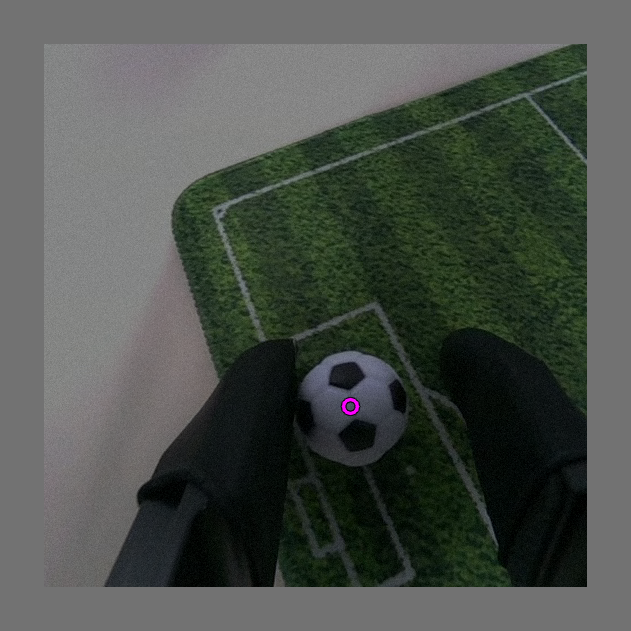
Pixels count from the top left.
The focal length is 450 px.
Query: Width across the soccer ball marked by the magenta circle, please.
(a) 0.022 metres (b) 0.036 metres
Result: a
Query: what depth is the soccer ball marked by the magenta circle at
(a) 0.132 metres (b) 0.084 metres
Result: b
